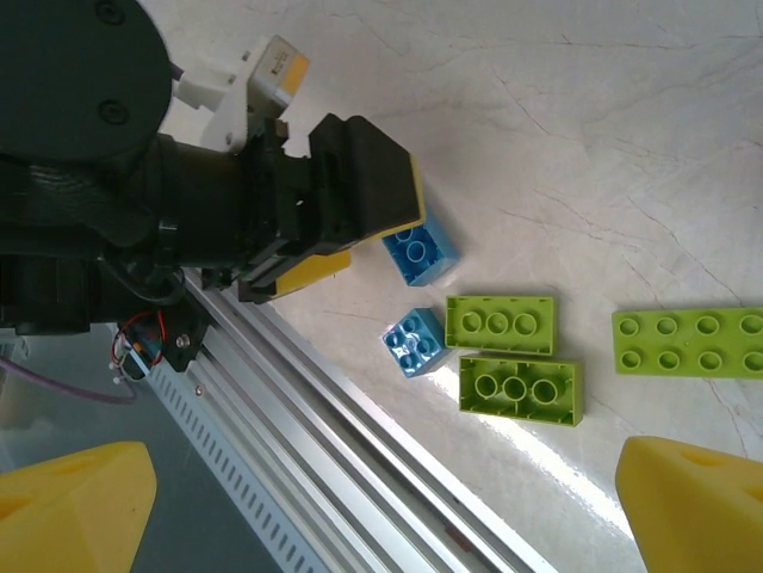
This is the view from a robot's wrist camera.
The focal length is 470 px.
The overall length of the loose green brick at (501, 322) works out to six centimetres.
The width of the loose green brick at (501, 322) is three centimetres.
